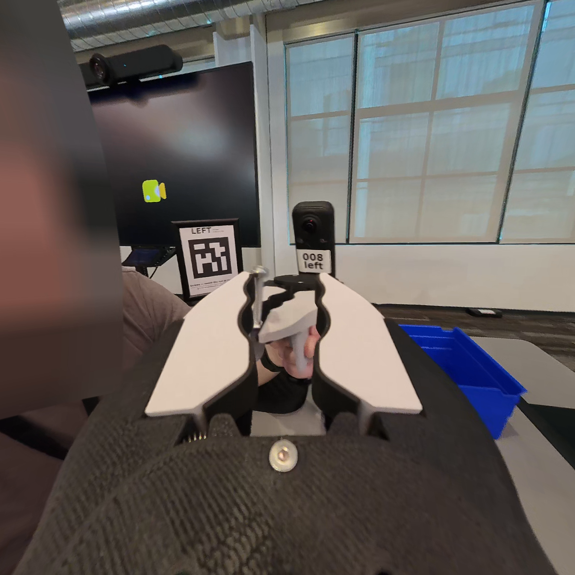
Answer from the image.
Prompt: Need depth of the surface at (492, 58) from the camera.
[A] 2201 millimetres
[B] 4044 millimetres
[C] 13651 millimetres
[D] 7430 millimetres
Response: A

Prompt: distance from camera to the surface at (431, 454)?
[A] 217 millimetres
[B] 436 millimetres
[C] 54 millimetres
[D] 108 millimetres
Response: C

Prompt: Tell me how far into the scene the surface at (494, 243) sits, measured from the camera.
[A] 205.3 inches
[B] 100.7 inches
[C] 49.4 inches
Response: B

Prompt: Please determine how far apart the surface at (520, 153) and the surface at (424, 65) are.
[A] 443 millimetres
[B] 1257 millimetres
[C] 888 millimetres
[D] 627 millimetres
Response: B

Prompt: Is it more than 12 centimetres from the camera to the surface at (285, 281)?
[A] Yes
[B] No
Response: A

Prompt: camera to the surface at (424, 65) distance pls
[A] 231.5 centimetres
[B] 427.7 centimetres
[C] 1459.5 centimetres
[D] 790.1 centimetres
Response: A

